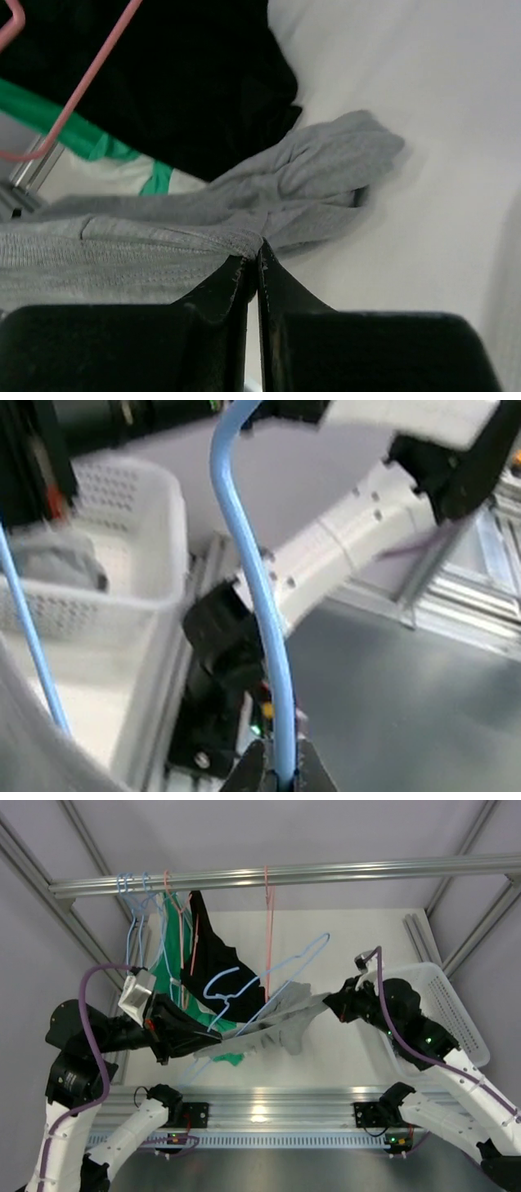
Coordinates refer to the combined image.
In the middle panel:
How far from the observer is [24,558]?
690 mm

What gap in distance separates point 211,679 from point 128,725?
10.2cm

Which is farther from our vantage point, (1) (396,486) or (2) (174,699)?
(2) (174,699)

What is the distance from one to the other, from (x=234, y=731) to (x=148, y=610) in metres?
0.16

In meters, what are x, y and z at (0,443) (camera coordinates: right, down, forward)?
(-0.142, -0.083, 0.382)

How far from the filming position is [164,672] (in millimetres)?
757

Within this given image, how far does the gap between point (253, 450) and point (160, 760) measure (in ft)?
1.42

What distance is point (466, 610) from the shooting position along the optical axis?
1.07 metres

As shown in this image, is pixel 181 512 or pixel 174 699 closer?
pixel 174 699

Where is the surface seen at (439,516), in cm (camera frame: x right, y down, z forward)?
(16.6, -7.3, 63.1)

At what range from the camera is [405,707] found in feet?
2.79

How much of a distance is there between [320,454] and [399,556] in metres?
0.20

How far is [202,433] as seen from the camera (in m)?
0.89

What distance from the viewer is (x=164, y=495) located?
842 millimetres

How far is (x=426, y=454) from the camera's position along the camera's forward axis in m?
0.62

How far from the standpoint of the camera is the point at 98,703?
69.4 centimetres

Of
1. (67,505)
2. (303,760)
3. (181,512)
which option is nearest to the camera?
(303,760)
